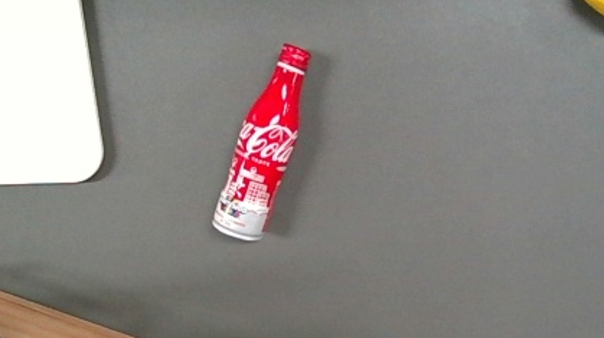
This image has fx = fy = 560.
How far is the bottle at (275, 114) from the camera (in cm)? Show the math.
Physical size ≈ 18.5 cm
Opposite edges: (235, 236), (297, 48)
Apparent size = √((297 - 235)² + (236 - 48)²) = 198 px
Distance = focal length × physical size / apparent size = 560 × 18.5 / 198 = 52.3 cm
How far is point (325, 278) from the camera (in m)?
0.594
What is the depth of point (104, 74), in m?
0.544
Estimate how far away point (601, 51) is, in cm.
52.8
